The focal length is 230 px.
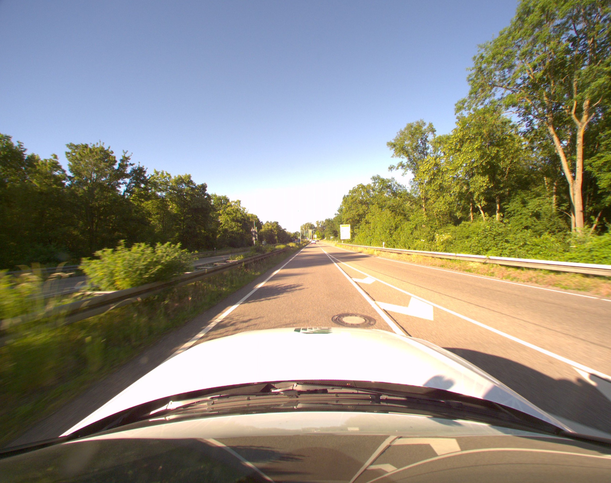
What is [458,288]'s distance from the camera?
7261mm

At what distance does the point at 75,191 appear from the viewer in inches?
944

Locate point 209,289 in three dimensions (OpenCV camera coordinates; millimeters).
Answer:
(-2884, 1397, 6588)

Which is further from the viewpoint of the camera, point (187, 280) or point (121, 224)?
point (121, 224)

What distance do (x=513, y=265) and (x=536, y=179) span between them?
139ft

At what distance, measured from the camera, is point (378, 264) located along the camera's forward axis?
48.4ft

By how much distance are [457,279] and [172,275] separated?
9732 mm

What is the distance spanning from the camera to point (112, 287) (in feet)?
14.3

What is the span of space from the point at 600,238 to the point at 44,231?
137ft

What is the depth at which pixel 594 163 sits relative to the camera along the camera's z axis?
74.9ft

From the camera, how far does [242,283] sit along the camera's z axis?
8569 mm

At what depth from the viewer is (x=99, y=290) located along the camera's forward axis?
14.3 feet

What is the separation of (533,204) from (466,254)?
79.9ft

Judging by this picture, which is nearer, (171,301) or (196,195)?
(171,301)

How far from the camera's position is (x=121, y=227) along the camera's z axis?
2776cm

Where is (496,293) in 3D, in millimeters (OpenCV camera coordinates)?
(5402, 1513, 6626)

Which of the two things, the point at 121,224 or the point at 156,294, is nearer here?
the point at 156,294

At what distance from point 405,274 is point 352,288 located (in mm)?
4083

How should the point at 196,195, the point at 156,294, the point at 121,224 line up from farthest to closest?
the point at 196,195 → the point at 121,224 → the point at 156,294

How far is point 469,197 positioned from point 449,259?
34.6 m

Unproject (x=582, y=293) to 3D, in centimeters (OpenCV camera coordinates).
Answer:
(791, 153, 664)

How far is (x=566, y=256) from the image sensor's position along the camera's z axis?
988 centimetres

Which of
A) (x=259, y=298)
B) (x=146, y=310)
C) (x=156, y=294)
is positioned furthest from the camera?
(x=259, y=298)
